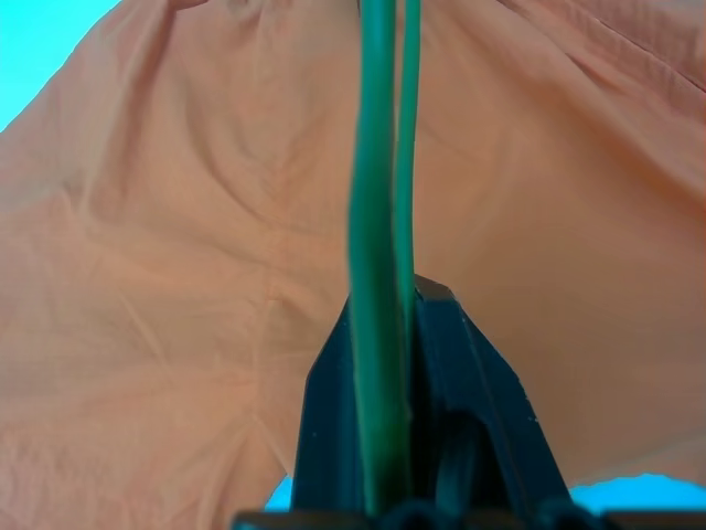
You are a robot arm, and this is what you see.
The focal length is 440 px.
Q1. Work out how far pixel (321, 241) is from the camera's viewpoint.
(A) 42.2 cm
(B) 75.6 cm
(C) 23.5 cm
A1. C

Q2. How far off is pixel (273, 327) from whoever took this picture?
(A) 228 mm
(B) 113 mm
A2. A

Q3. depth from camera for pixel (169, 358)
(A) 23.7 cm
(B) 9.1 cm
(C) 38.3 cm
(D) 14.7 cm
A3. A

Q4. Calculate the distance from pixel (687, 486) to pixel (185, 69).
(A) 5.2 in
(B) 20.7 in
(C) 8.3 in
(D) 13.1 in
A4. D

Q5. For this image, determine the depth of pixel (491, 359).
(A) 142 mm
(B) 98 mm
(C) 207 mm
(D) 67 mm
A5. D

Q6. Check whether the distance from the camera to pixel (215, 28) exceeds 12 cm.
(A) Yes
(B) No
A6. A

